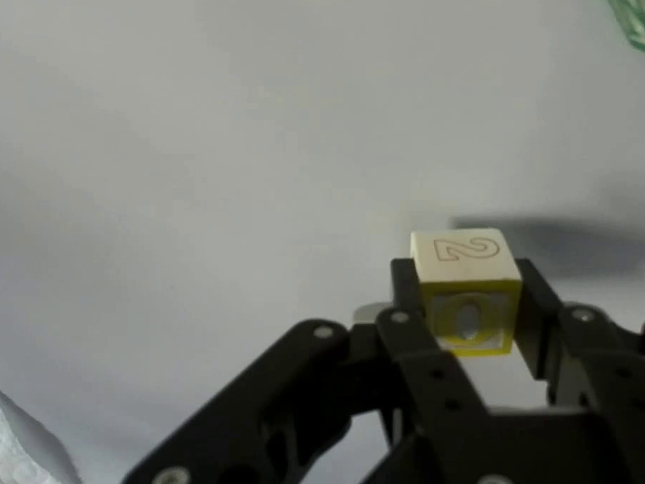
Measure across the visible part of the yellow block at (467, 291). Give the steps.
Actual span: about 3.9 cm
Endpoints: (463, 230), (472, 354)
Span in pixels = sqrt((472 - 463)^2 + (354 - 230)^2) = 124 px
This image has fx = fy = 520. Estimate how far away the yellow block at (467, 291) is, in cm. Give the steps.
Depth = focal length * actual span / span in pixels = 520 * 3.9 / 124 = 16.4 cm
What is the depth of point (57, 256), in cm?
19.0
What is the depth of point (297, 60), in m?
0.154
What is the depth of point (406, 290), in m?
0.145
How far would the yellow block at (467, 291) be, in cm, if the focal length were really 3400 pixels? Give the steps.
Depth = focal length * actual span / span in pixels = 3400 * 3.9 / 124 = 106.9 cm
